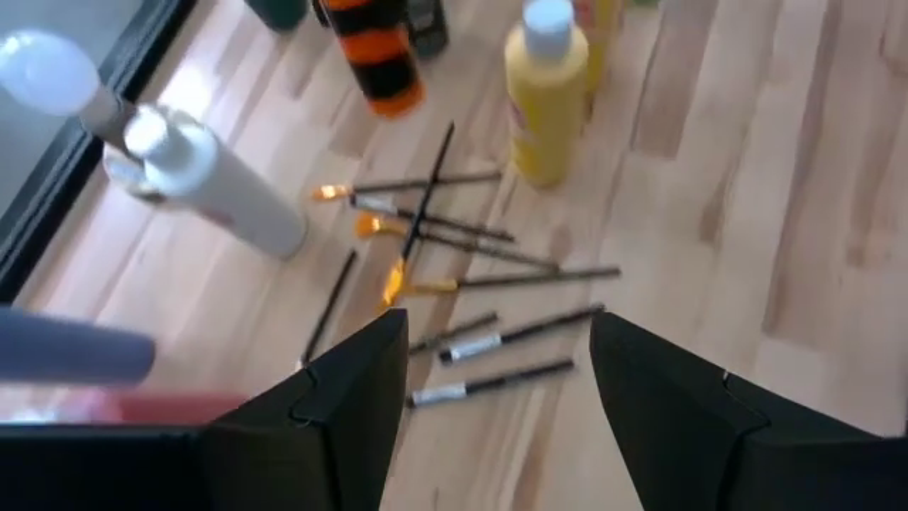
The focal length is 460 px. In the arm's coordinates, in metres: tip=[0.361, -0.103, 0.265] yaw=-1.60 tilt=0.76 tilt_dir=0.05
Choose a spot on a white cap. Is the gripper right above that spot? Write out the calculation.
White cap: pixel (544, 41)
Spot straight below the gripper: (497, 419)
Offset right in the picture ≈ 0.032 m
Offset up in the picture ≈ 0.184 m
Picture right, in the arm's axes = (cos(yaw), sin(yaw)) = (cos(-1.60), sin(-1.60)) = (-0.029, -1.000)
Picture up, in the arm's axes = (-sin(yaw), cos(yaw)) = (1.000, -0.029)
Move = offset right × picture right + offset up × picture up = 0.032 × (-0.029, -1.000) + 0.184 × (1.000, -0.029) = (0.183, -0.037) m
New position = tip + move = (0.361, -0.103) + (0.183, -0.037) = (0.544, -0.140) m
Distance to move = √(0.183² + (-0.037)²) = 0.187 m
Lined up (within 0.02 m)? 0.187 ≥ 0.02, so no
